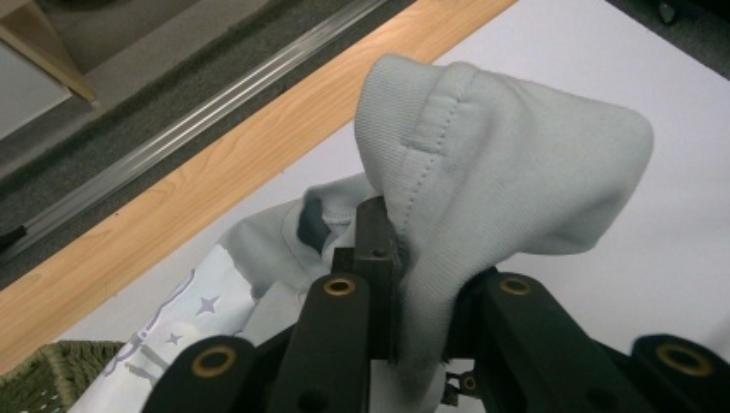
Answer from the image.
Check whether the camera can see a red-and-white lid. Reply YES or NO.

NO

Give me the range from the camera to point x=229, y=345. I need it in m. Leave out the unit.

0.060

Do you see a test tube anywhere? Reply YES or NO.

NO

